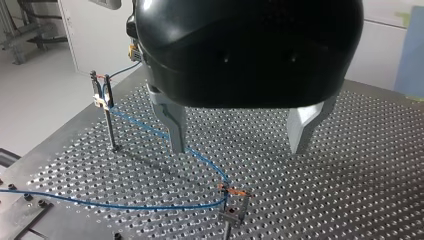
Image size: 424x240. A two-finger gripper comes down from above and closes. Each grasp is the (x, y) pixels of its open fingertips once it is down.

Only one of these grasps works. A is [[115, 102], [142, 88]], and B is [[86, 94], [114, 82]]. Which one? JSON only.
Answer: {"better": "B", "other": "misses"}

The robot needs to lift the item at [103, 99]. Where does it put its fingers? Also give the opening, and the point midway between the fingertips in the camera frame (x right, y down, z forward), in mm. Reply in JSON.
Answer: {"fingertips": [[92, 93], [111, 85]], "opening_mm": 37, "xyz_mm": [-188, -63, 510]}

